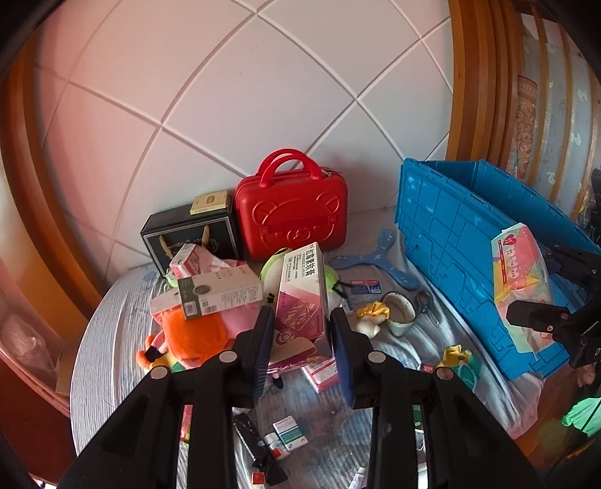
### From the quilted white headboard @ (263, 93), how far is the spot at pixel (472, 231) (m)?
0.623 metres

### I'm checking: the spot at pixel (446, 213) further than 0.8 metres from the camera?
No

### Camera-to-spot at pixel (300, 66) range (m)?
0.503 metres

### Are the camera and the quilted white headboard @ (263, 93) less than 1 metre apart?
Yes

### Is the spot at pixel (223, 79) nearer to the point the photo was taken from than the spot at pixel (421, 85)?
Yes

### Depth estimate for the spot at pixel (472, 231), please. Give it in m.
0.355 metres

